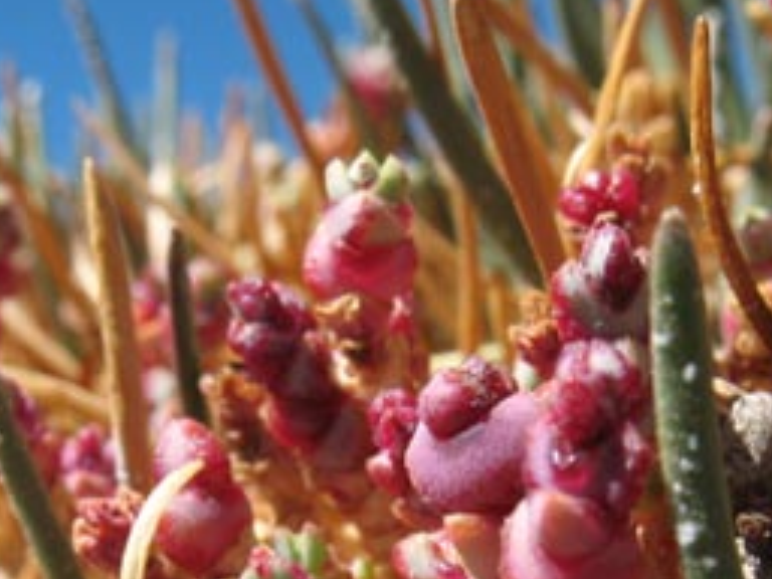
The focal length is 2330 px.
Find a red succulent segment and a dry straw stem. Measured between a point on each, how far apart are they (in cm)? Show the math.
Red succulent segment: at (297, 378), depth ≈ 12.5 cm
Dry straw stem: at (746, 278), depth ≈ 12.6 cm
Difference across the image ≈ 2.5 cm
Depth difference = 12.6 - 12.5 = 0.1 cm
Straight-line distance = √(difference across the image² + depth difference²) = √(2.5² + 0.1²) = 2.5 cm
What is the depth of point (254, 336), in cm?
12.2
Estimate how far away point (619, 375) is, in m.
0.098
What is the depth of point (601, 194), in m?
0.120
